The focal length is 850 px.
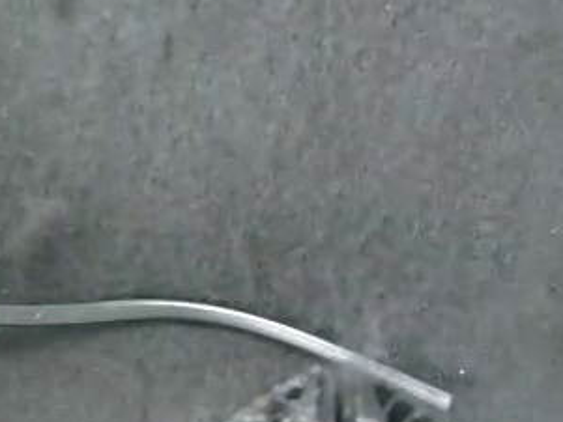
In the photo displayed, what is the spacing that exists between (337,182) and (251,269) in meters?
0.029

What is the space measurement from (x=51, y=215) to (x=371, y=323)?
0.256 ft

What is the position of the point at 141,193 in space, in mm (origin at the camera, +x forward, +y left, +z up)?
(203, 32, 4)

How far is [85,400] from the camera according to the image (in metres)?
0.204

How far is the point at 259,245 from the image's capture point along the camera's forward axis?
0.654 ft

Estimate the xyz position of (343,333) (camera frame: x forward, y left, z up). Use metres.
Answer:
(0.197, -0.014, -0.029)

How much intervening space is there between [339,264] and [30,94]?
0.264 ft

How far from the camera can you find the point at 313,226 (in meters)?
0.198

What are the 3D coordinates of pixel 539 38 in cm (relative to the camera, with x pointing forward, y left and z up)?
(19.2, -5.9, 4.0)

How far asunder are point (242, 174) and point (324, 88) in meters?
0.027

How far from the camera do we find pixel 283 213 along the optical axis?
7.83 inches

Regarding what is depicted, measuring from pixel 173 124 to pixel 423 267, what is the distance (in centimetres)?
6.6

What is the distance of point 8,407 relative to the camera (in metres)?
0.206

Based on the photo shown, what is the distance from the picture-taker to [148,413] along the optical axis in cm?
20.2

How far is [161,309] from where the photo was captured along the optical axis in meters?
0.202

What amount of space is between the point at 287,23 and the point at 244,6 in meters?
0.010

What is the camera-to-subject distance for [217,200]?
20.1 centimetres

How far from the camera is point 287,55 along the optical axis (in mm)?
200
